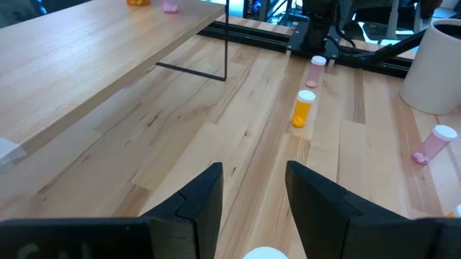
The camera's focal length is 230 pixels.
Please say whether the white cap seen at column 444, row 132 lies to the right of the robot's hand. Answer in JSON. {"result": true}
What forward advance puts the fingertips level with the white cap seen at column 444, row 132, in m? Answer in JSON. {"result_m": 0.207}
